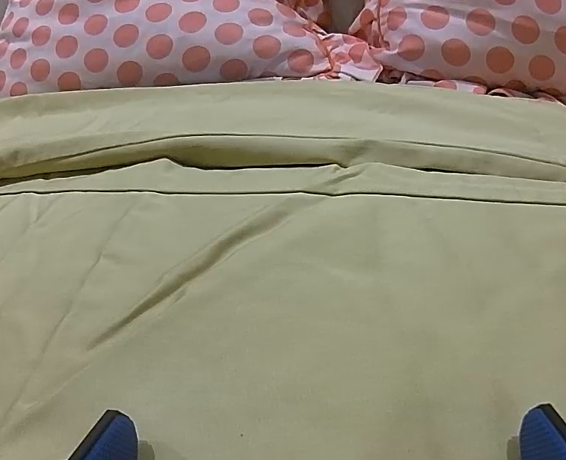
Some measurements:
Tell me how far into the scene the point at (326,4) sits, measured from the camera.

22.2 inches, roughly.

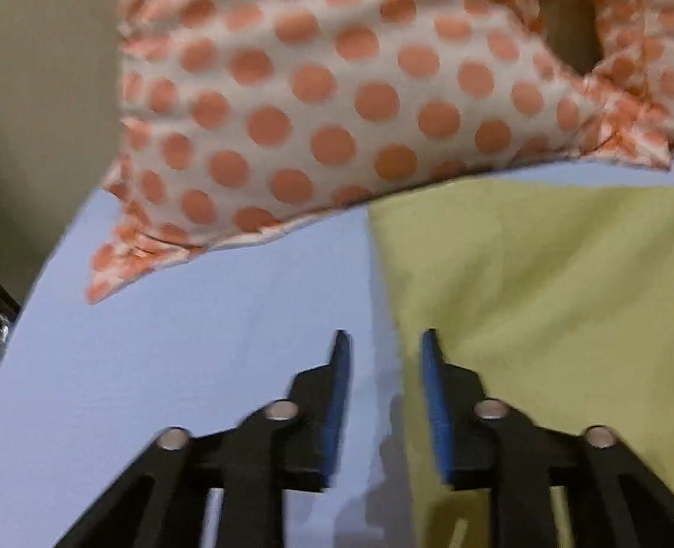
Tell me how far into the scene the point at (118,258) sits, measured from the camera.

11.5 inches, roughly.

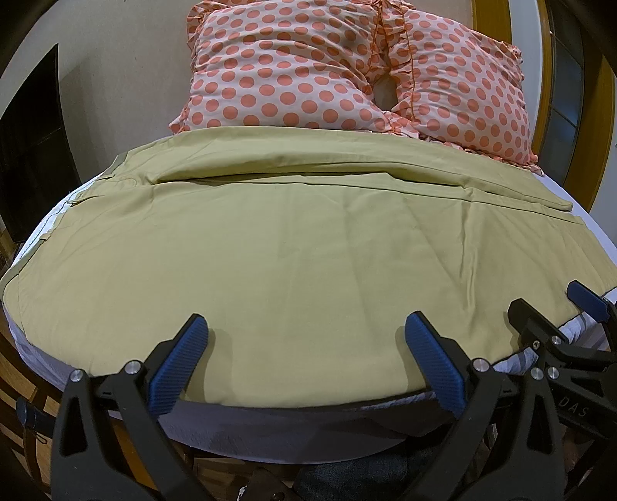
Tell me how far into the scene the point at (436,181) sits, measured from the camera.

9.4 inches, roughly.

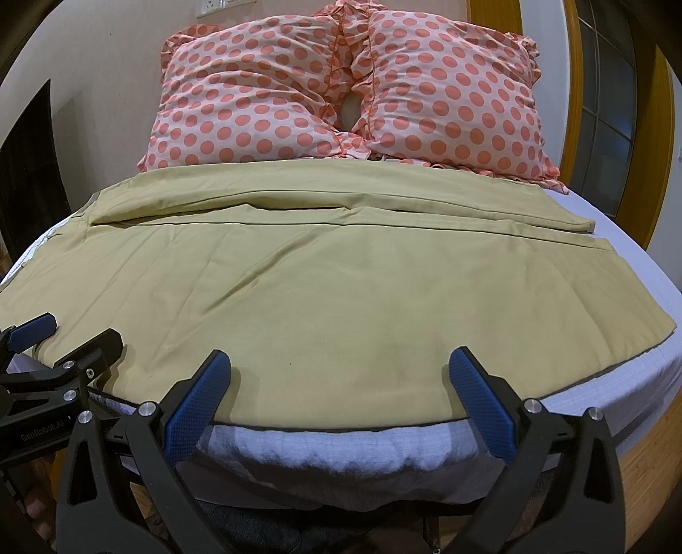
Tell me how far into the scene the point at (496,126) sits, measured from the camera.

13.7 inches, roughly.

